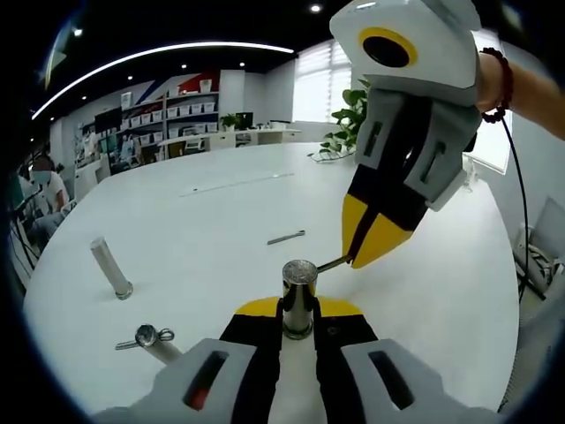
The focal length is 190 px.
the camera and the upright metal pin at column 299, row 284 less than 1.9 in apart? nope
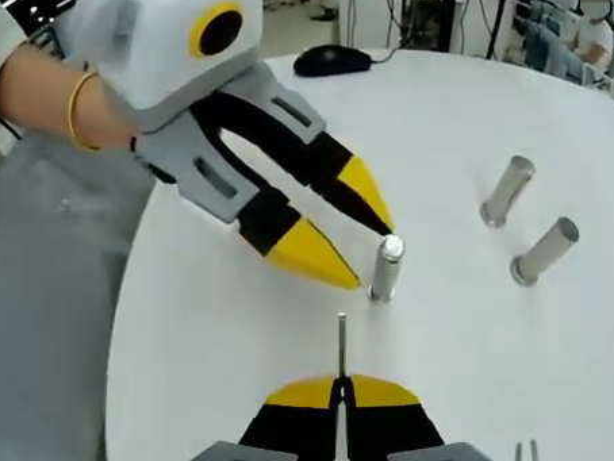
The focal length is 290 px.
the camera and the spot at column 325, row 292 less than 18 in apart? yep
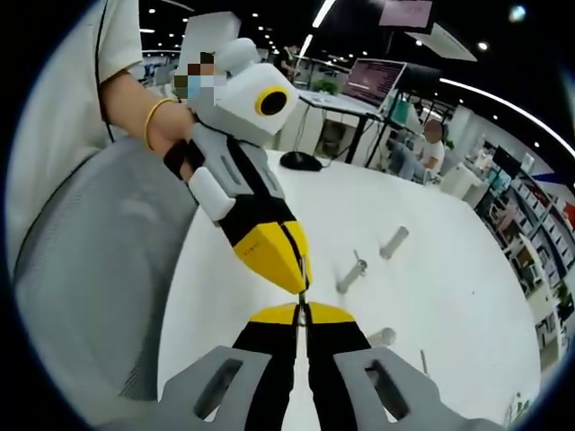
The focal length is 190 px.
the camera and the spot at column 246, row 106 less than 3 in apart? nope
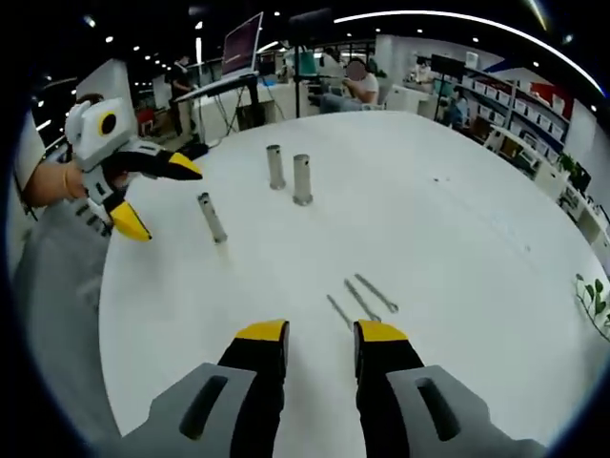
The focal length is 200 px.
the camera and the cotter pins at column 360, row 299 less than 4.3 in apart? nope
